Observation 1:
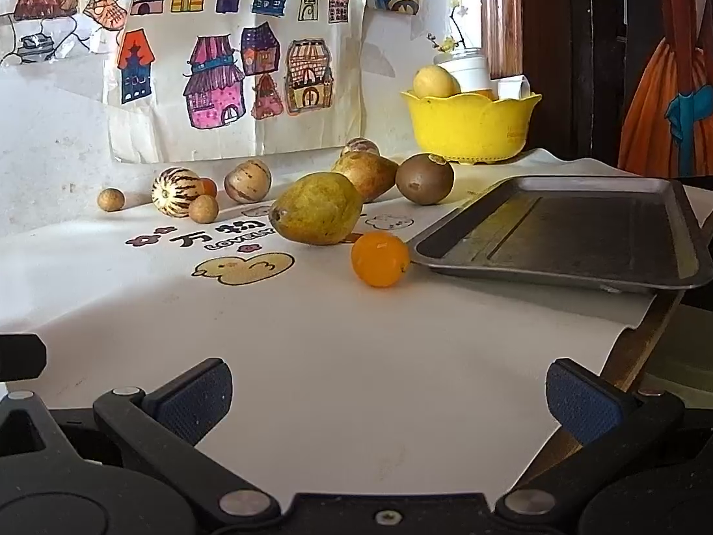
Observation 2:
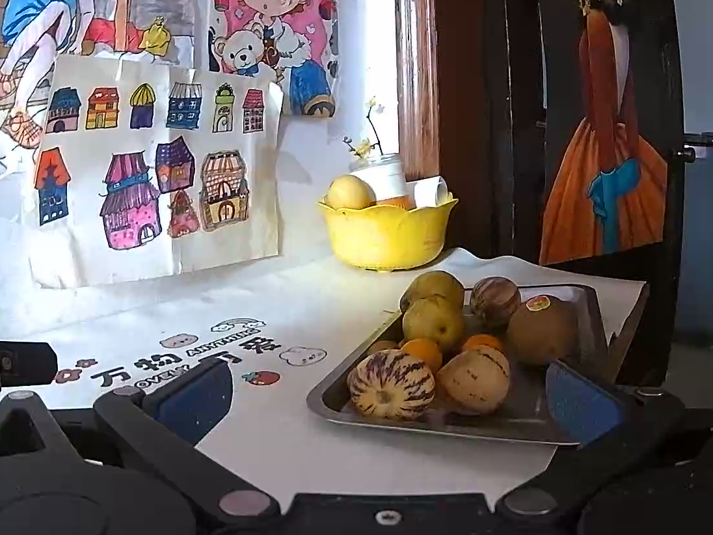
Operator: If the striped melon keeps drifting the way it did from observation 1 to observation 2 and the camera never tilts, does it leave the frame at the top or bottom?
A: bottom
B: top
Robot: A
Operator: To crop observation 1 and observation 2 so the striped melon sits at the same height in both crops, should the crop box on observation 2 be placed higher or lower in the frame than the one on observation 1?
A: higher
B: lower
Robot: B
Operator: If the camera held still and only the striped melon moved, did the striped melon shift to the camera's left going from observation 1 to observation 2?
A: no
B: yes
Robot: A
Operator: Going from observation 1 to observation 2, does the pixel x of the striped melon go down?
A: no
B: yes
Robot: A
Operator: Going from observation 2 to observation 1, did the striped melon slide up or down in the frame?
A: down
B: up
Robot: B
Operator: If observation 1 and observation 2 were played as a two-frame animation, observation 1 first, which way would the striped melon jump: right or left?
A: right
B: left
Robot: A
